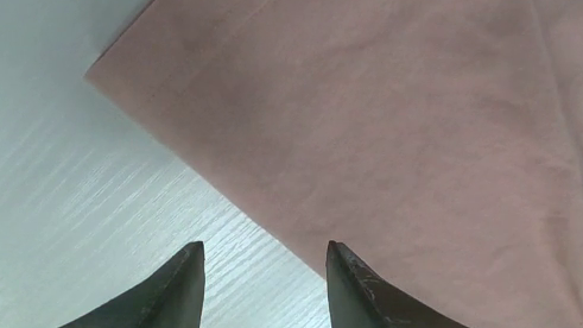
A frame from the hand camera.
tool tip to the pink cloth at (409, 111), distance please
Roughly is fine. 3 inches.
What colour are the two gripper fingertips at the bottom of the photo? The gripper fingertips are black.
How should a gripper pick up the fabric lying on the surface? Pinch it by an edge or corner.
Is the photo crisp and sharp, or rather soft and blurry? The photo is rather soft and slightly blurry.
